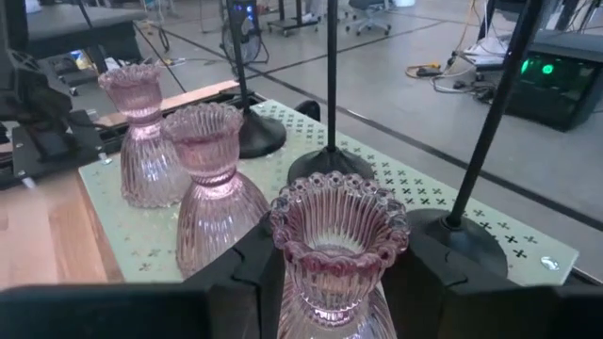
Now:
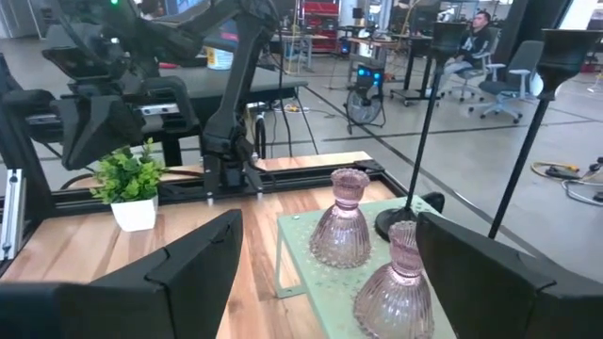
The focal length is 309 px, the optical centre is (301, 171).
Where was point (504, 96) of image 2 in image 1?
[372, 10]
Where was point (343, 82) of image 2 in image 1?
[216, 23]
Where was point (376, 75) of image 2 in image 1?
[248, 9]
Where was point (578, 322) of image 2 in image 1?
on the gripper
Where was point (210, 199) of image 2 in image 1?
[27, 179]
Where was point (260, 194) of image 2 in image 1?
[103, 155]
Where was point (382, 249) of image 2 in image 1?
hidden
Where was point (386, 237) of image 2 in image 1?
hidden
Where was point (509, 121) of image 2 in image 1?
[381, 33]
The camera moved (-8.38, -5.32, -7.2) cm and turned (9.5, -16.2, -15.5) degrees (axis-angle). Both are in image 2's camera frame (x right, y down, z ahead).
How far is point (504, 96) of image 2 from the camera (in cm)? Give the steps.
Match in image 1: (372, 10)
Lens distortion: small
With the camera's turn undone = (372, 10) rotated by (-9.5, 16.2, 15.5) degrees = (502, 92)
Disparity in y = 92 - 96 = -4 px, too small to triangulate
Depth ≈ 428.2 cm
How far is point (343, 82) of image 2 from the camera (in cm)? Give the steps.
Match in image 1: (216, 23)
Lens distortion: small
With the camera's turn undone = (216, 23) rotated by (-9.5, 16.2, 15.5) degrees = (339, 79)
Disparity in x = 339 - 343 = -4 px, too small to triangulate
Depth ≈ 532.4 cm
